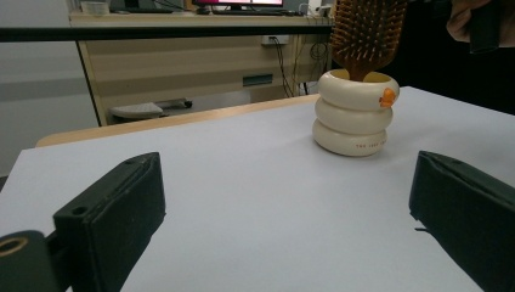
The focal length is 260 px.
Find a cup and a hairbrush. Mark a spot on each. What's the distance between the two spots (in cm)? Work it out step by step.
Cup: pixel (355, 113), depth ~ 32.4 cm
Hairbrush: pixel (367, 33), depth ~ 32.0 cm
Gap across the image ~ 9.8 cm
Depth gap = 32.4 - 32.0 = 0.4 cm
Straight-line distance = sqrt(gap across the image**2 + depth gap**2) = sqrt(9.8**2 + 0.4**2) = 9.8 cm
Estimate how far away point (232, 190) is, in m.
0.284
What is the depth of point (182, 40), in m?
1.347
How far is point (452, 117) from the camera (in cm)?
49.5
